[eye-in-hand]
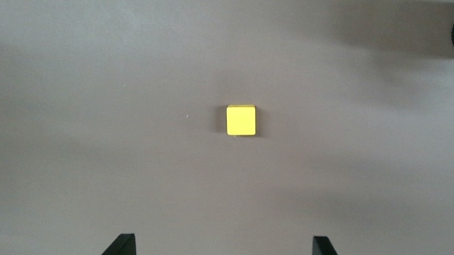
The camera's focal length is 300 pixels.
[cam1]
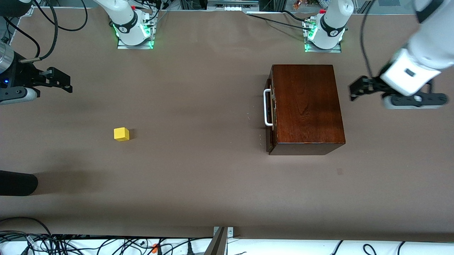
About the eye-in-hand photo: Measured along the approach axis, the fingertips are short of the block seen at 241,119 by 14.5 inches.
